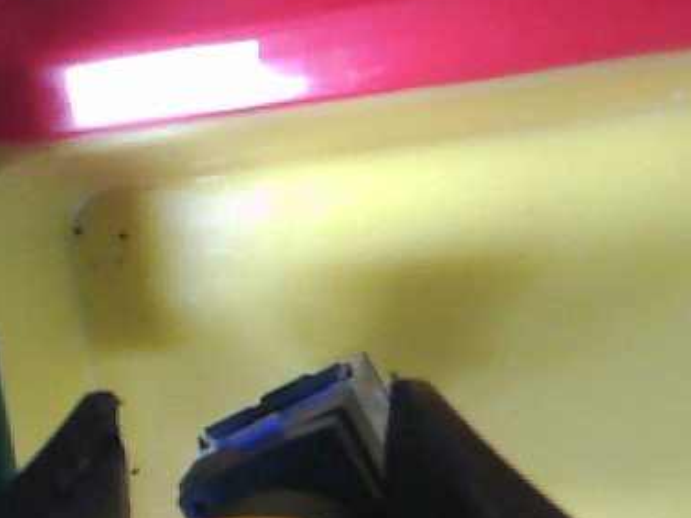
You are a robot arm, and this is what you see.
Taking depth into account, the spot at pixel (618, 473) and the spot at pixel (165, 149) are 10.8 centimeters apart.
Comparing how far the spot at pixel (444, 163) and the spot at pixel (90, 407) are from the camera, the farther is the spot at pixel (444, 163).
The camera is separated from the spot at pixel (618, 473) by 18.6 centimeters.
The Euclidean distance from the spot at pixel (444, 163) to the spot at pixel (517, 277) measures 2.6 centimeters.
The distance between the lens and the spot at pixel (165, 149) is 16.7 centimeters.
The spot at pixel (382, 160) lies at roughly 17.3 centimeters from the camera.
Seen from the camera, the spot at pixel (96, 385) lies at a depth of 18.7 centimeters.
